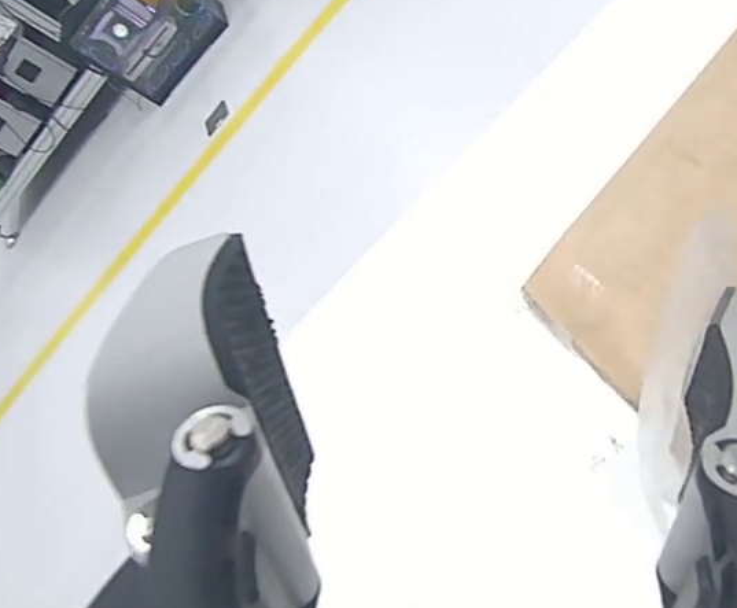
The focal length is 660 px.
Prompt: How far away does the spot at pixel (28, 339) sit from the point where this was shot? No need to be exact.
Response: 2.8 m

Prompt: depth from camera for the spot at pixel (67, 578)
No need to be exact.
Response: 1.9 m

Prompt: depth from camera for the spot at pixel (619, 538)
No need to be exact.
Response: 0.3 m

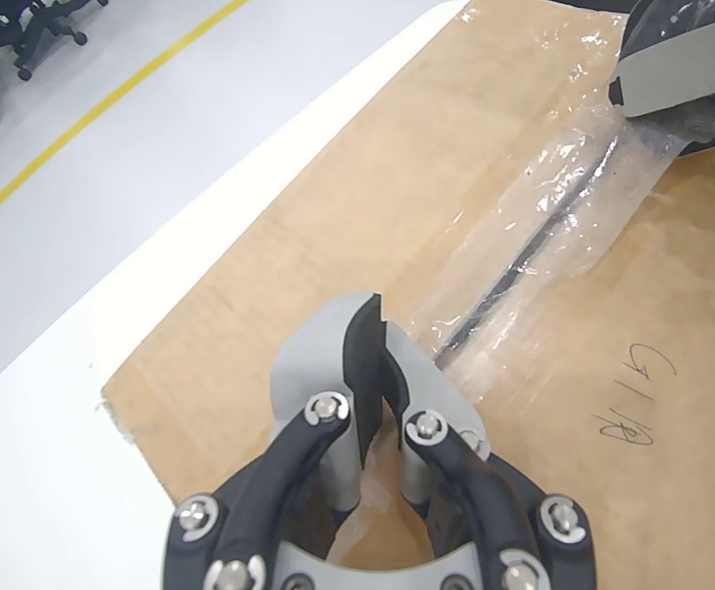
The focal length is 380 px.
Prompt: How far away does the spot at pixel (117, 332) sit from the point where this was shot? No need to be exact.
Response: 0.4 m

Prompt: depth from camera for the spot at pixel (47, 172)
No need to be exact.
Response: 1.7 m

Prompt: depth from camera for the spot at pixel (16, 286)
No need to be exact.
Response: 1.4 m

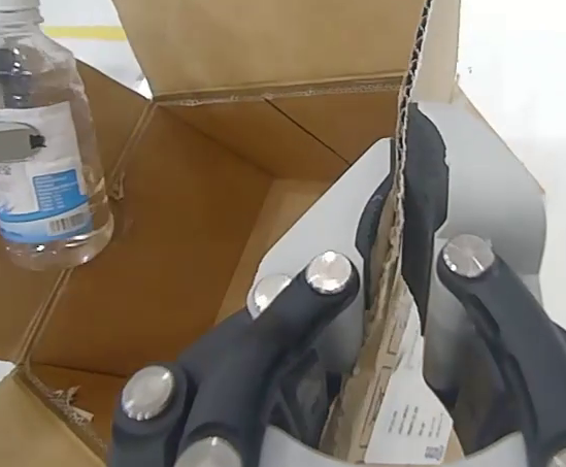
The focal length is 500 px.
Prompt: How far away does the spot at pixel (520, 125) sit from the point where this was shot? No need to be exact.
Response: 0.4 m

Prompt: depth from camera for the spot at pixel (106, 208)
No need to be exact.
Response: 0.4 m

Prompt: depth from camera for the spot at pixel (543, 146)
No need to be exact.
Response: 0.3 m

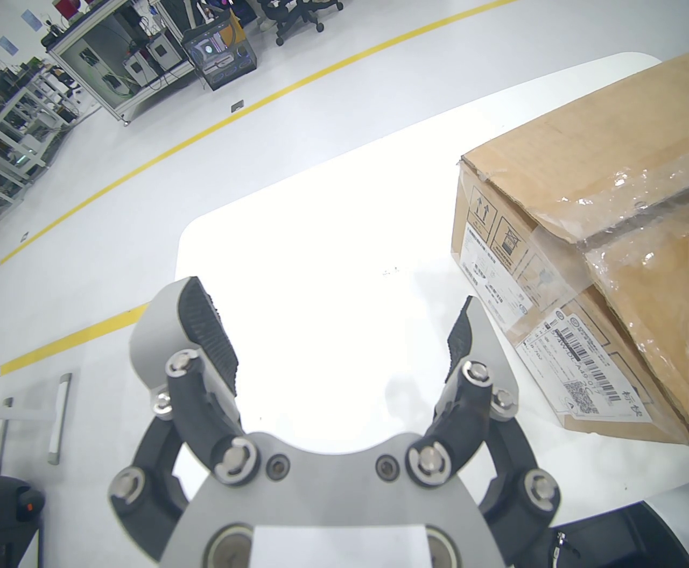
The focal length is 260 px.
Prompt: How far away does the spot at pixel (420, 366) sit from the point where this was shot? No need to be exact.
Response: 0.3 m

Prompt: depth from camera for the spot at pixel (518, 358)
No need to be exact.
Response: 0.3 m

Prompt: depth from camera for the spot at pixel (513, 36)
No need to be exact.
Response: 1.4 m

